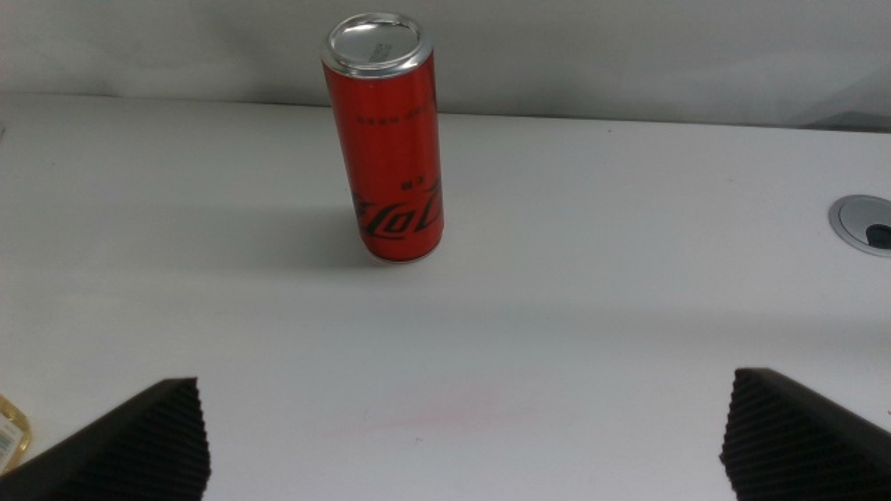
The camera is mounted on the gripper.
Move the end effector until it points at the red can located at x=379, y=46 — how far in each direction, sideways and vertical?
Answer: Left by 4 centimetres, up by 6 centimetres.
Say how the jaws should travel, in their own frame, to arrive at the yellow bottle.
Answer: Left by 24 centimetres, down by 14 centimetres, forward by 18 centimetres.
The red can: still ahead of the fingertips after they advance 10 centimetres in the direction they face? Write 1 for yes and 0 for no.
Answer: 1
